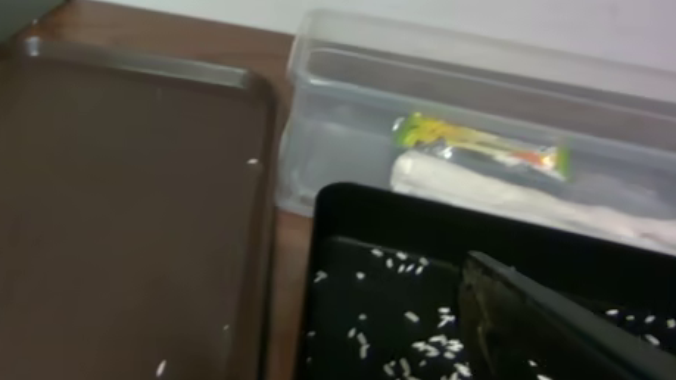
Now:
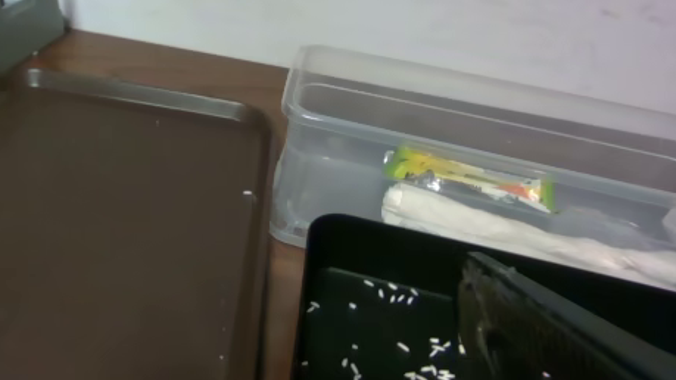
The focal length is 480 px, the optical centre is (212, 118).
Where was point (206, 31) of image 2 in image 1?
out of view
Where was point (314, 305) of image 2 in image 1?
[321, 275]
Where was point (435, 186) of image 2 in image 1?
[446, 154]
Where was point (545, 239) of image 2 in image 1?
[560, 207]
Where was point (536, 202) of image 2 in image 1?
[551, 170]
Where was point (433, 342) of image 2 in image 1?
[443, 312]
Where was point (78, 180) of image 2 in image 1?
[79, 149]
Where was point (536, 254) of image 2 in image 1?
[550, 222]
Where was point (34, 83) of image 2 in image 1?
[34, 52]
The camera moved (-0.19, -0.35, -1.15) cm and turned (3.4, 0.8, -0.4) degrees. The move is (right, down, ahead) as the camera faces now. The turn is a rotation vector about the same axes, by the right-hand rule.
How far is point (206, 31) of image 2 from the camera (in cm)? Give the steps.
Same point in image 1: out of view, so can't triangulate
Estimated depth ≈ 62.8 cm
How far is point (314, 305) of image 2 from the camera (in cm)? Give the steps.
Same point in image 1: (321, 275)
Lens distortion: small
Without the rotation = (321, 275) rotated by (-3.4, -0.8, 0.4) degrees = (315, 307)
Shift in y = 307 - 305 = 2 px, too small to triangulate
Estimated depth ≈ 30.0 cm
